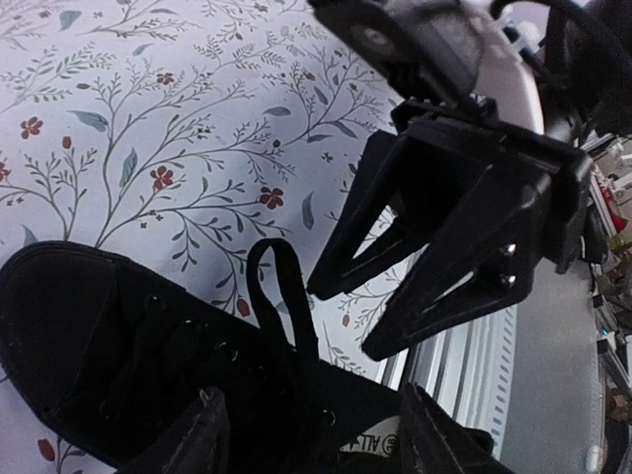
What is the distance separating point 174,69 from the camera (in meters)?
0.224

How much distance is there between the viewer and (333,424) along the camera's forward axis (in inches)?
4.96

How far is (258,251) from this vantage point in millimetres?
200

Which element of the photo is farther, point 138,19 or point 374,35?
point 138,19

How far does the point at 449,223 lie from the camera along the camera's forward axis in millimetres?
108

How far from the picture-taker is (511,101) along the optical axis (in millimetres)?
103

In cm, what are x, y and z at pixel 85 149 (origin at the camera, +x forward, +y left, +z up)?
(16.7, 13.7, 5.0)

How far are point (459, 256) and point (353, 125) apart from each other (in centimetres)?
23.1

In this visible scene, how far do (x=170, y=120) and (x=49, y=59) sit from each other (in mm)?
112

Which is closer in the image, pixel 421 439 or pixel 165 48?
pixel 421 439

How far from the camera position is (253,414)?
0.116 m

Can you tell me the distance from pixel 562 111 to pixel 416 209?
0.289 feet

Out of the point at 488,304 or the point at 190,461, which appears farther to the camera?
the point at 488,304

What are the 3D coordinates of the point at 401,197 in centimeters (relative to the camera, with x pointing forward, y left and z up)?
(15.3, -4.1, 1.6)

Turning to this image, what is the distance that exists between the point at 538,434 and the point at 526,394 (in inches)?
2.39

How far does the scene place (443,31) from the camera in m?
0.071

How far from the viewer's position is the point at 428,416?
7.2 centimetres
